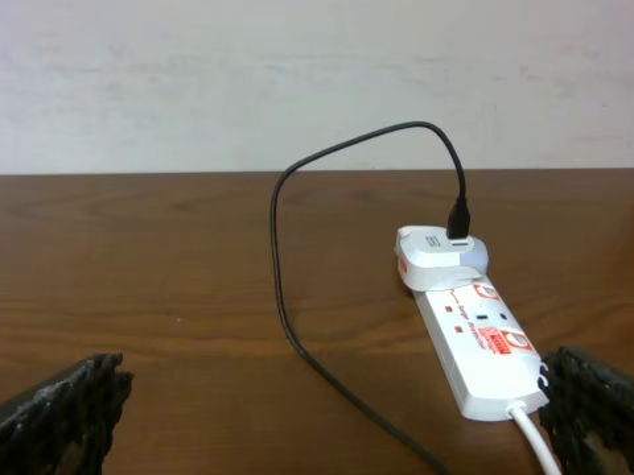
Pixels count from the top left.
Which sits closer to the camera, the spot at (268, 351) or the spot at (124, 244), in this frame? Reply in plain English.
The spot at (268, 351) is the nearer one.

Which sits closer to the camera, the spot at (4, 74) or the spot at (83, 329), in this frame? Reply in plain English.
The spot at (83, 329) is the nearer one.

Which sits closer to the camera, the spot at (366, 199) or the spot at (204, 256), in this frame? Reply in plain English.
The spot at (204, 256) is the nearer one.

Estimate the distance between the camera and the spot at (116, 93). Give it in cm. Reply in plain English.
It's about 55.3 centimeters away.

